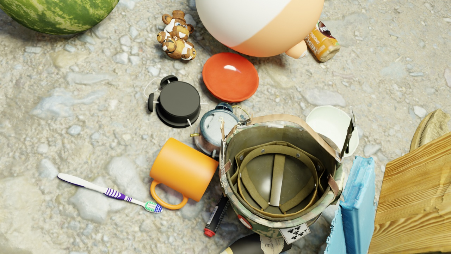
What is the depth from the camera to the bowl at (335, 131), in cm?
66.8
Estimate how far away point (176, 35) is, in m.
0.661
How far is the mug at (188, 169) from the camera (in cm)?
56.3
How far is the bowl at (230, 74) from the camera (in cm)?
69.1
